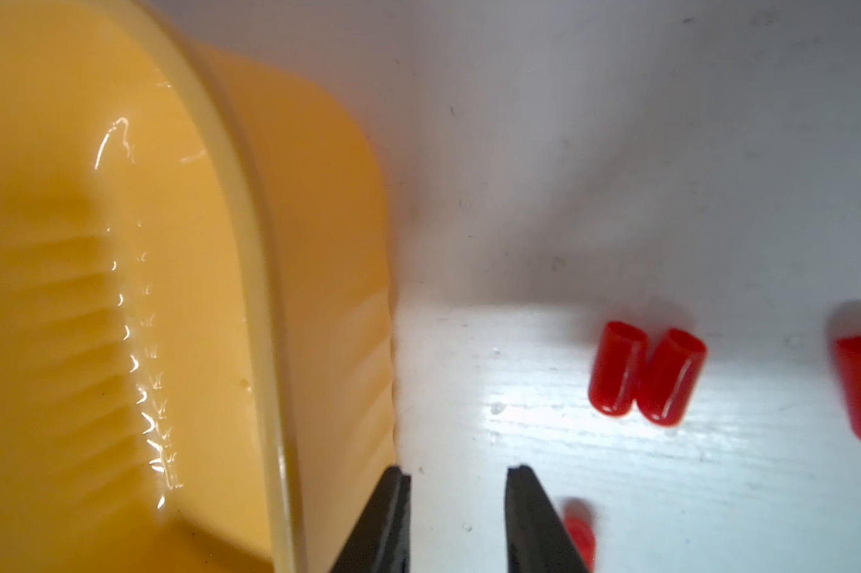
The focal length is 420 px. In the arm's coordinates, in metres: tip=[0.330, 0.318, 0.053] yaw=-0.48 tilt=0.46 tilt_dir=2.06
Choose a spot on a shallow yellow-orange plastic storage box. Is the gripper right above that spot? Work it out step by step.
Shallow yellow-orange plastic storage box: pixel (125, 197)
Where the gripper would land: (502, 392)
Error right in the image ≈ -0.154 m
Error up in the image ≈ 0.054 m
Image right, in the arm's axes = (cos(yaw), sin(yaw)) = (cos(-0.48), sin(-0.48)) = (0.887, -0.462)
Image up, in the arm's axes = (-sin(yaw), cos(yaw)) = (0.462, 0.887)
Move = error right · image right + error up · image up = -0.154 · (0.887, -0.462) + 0.054 · (0.462, 0.887) = (-0.112, 0.119) m
Target = tip + move = (0.330, 0.318) + (-0.112, 0.119) = (0.218, 0.437) m
Distance to move = √((-0.112)² + 0.119²) = 0.163 m
Lined up (within 0.02 m)? 0.163 ≥ 0.02, so no
